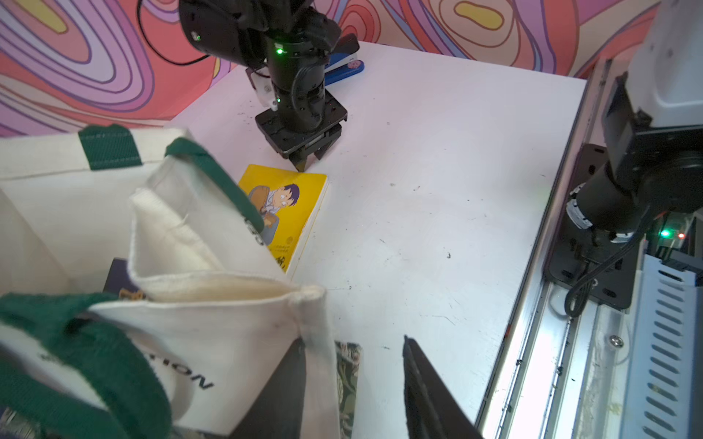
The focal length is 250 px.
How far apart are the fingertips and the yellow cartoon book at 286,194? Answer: 31.2cm.
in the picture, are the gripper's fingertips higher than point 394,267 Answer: No.
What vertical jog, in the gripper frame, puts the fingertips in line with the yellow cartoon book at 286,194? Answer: Down by 5.6cm.
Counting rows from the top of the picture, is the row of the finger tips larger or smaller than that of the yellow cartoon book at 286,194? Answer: Larger.
